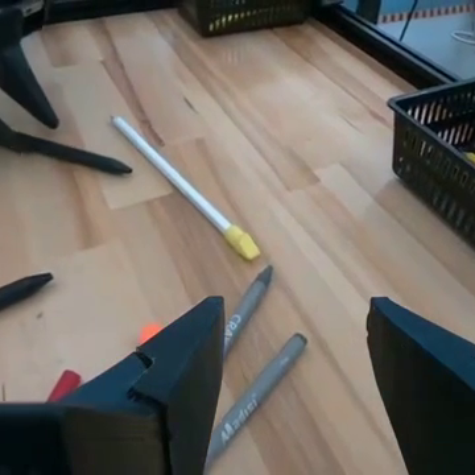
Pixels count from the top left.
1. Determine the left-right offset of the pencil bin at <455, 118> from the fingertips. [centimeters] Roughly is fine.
right: 13cm
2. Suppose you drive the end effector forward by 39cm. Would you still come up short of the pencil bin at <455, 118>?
no
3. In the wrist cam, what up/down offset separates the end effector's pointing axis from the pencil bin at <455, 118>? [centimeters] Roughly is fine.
up: 3cm
